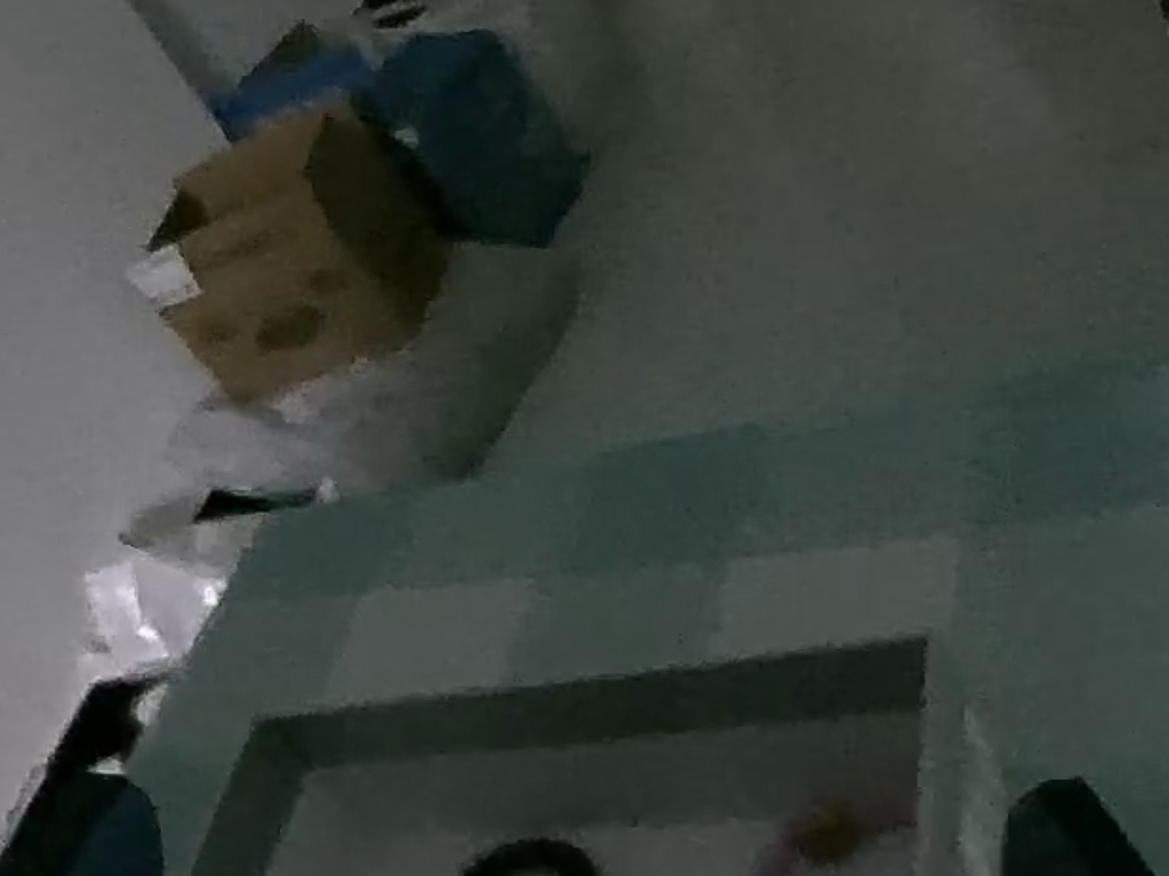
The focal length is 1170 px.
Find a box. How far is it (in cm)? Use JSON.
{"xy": [296, 258], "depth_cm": 115.4}
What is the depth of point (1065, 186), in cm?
107.7
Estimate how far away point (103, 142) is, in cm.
122.3
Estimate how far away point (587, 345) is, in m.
1.276
